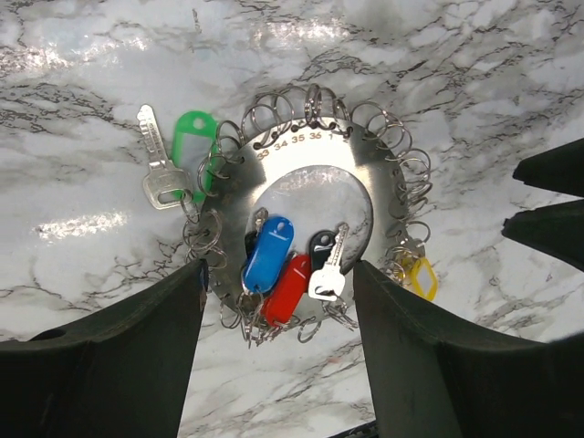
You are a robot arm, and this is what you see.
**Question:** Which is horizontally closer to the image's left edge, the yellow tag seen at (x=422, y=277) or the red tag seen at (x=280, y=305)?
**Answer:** the red tag

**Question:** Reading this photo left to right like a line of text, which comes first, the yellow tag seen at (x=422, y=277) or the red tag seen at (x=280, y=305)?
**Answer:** the red tag

